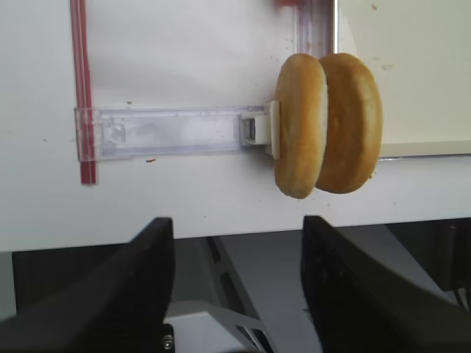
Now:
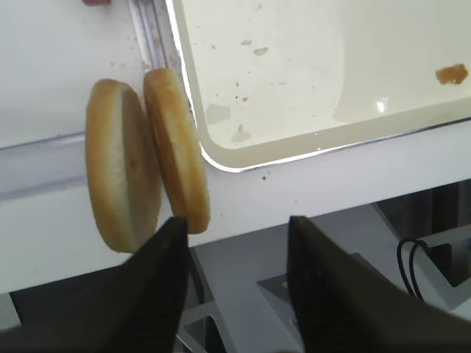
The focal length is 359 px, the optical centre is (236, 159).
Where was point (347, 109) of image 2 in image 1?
[448, 128]
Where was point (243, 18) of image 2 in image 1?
[377, 38]
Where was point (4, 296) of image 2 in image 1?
hidden
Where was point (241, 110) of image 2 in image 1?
hidden
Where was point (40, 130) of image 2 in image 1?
[205, 101]
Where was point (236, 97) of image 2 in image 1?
hidden
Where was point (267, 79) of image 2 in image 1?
[388, 90]
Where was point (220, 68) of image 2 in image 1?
hidden
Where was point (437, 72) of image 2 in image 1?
out of view
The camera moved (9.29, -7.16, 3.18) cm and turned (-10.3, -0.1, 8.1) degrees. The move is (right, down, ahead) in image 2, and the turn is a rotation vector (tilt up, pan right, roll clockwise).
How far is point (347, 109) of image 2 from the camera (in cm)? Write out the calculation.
In image 1: (448, 128)
Lens distortion: small
Without the rotation = (448, 128) rotated by (10.3, 0.1, -8.1) degrees = (446, 30)
Parallax in x = 446 − 347 = 99 px
Pixels from centre = 446 − 236 = 210 px
Depth = (focal length × move right − pixels from centre × move ahead) / parallax = (359 × 9.29 − 210 × 3.18) / 99 = (3335.11 − 667.8) / 99 = 2667.31 / 99 = 26.9 cm
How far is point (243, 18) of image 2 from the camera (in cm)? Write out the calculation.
In image 1: (377, 38)
Lens distortion: small
Without the rotation = (377, 38) rotated by (10.3, 0.1, -8.1) degrees = (365, -61)
Parallax in x = 365 − 243 = 122 px
Pixels from centre = 365 − 236 = 129 px
Depth = (focal length × move right − pixels from centre × move ahead) / parallax = (359 × 9.29 − 129 × 3.18) / 122 = (3335.11 − 410.22) / 122 = 2924.89 / 122 = 24.0 cm
